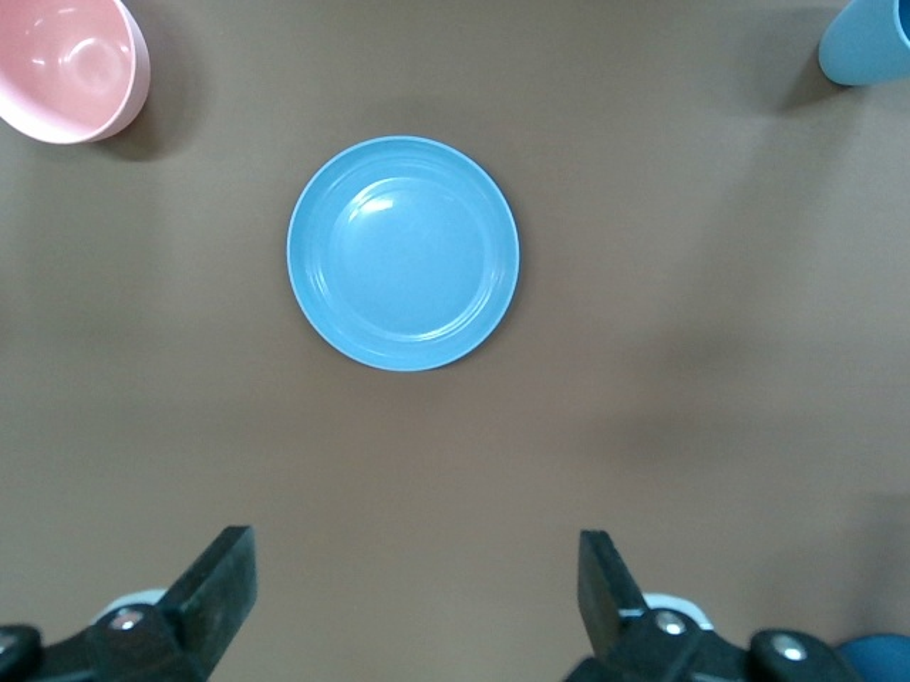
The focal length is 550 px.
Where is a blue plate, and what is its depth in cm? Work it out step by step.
Position in the image: (404, 255)
Edges: (403, 137), (403, 371)
Size in the image = 371 - 137 = 234 px
True size ≈ 20.1 cm
Distance = focal length × true size / size in the image = 550 × 20.1 / 234 = 47.2 cm
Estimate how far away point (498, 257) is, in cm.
47.7
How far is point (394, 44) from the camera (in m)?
0.458
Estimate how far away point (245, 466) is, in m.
0.544
